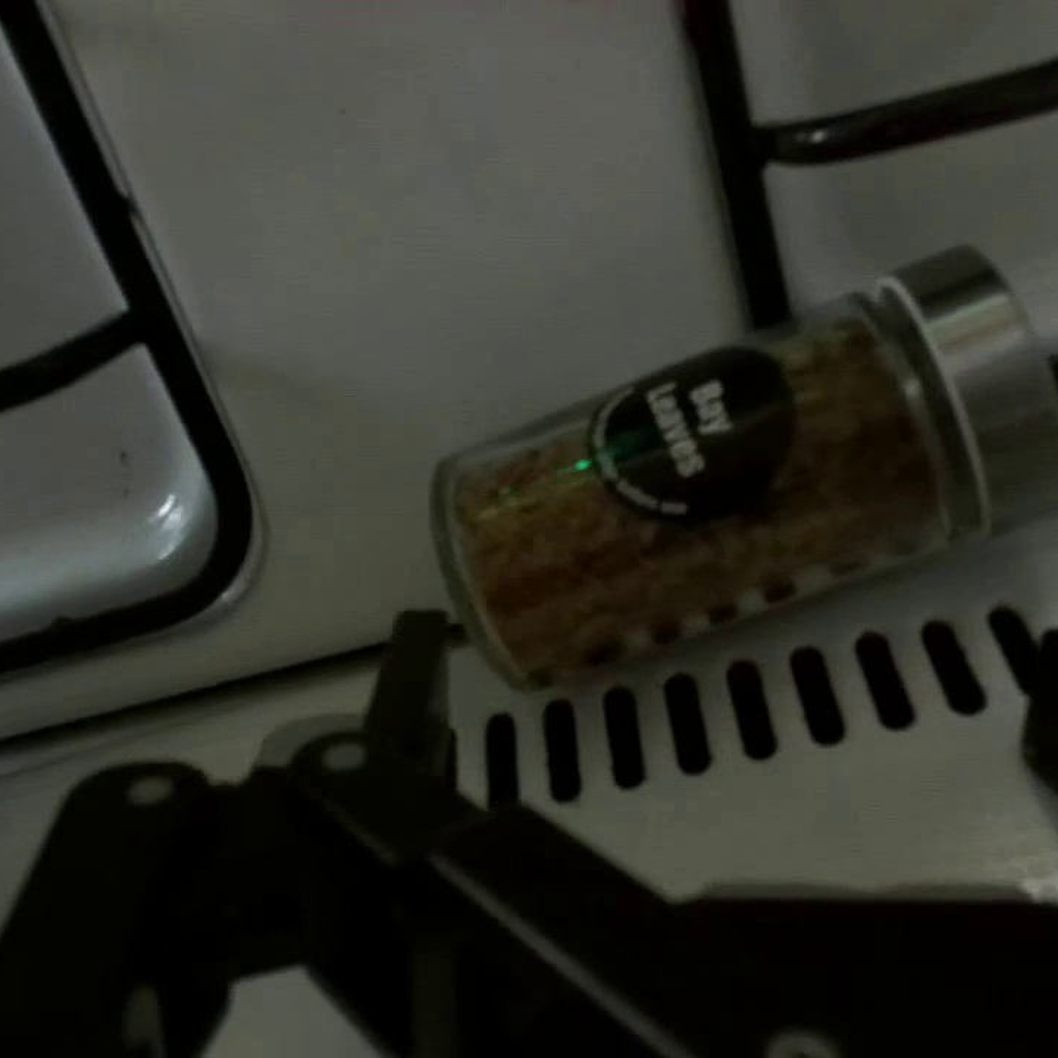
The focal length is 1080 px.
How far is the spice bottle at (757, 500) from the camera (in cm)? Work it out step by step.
Real size ≈ 4.1 cm
Endpoints: (698, 356), (797, 597)
Apparent size = √((797 − 698)² + (597 − 356)²) = 261 px
Depth = focal length × real size ÷ apparent size = 1080 × 4.1 ÷ 261 = 17.0 cm
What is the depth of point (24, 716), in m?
0.227
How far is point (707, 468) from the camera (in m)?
0.159
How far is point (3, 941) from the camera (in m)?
0.087
